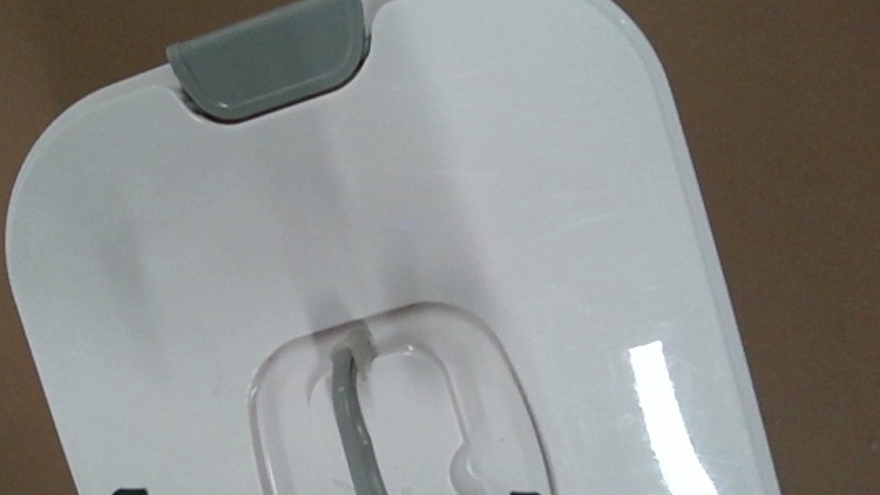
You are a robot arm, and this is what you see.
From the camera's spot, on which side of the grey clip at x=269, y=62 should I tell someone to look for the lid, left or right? right
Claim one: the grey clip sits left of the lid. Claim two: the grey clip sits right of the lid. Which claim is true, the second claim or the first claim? the first claim
